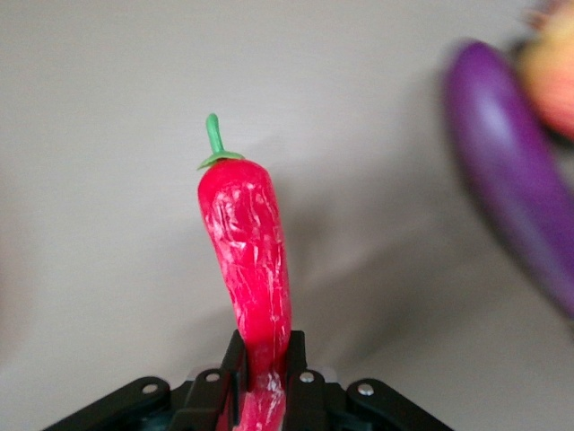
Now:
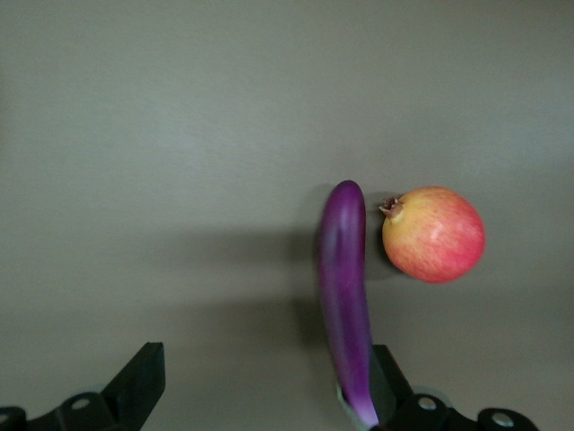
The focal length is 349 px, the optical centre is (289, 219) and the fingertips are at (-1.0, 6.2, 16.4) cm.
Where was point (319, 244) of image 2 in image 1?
[460, 150]
